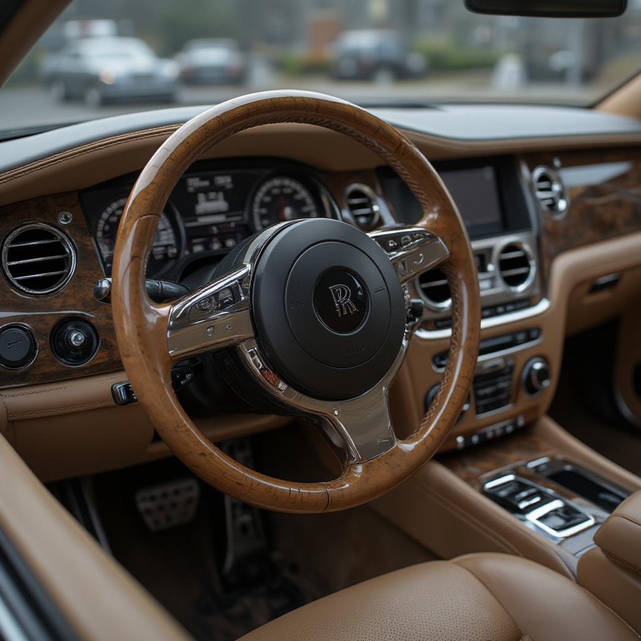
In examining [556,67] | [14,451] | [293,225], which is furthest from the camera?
[556,67]

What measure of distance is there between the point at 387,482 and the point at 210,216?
2.32ft

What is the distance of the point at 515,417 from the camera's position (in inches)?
78.7

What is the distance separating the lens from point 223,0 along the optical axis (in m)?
26.5

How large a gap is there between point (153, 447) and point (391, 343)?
670 millimetres

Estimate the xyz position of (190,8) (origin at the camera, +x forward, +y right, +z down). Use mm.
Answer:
(26406, -4535, -10895)

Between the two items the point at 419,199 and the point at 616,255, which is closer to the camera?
the point at 419,199

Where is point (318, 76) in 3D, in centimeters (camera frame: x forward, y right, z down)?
(2097, -6, -678)

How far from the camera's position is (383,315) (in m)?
1.21

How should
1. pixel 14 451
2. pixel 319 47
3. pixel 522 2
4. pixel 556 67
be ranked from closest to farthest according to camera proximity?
pixel 14 451 → pixel 522 2 → pixel 556 67 → pixel 319 47

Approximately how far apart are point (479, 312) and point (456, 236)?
0.48 ft

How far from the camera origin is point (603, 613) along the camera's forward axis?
1.23m

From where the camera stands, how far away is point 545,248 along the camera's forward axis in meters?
2.05

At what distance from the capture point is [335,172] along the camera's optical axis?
1.74 meters

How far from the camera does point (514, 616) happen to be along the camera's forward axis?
3.95ft

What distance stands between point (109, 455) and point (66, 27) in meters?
19.9

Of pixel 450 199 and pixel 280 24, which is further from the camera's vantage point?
pixel 280 24

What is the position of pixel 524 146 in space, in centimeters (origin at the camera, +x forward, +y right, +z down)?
(206, 56, -47)

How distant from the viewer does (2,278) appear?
4.53ft

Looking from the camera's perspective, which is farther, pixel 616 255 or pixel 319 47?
pixel 319 47

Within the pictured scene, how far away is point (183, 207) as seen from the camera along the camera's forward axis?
1569 mm

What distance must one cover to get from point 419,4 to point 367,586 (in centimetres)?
2710

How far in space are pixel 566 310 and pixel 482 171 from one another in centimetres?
50
